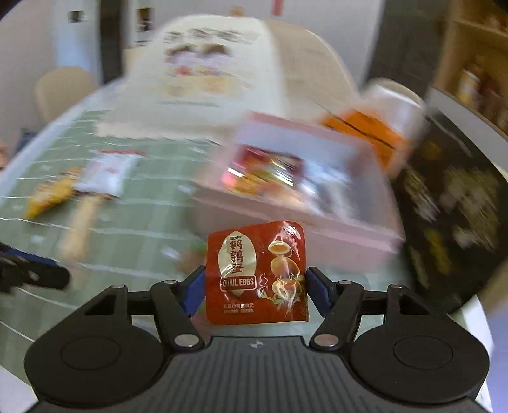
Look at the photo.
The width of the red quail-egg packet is 2in.
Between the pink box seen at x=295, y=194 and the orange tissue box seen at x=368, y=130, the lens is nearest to the pink box.
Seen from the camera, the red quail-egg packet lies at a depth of 5in.
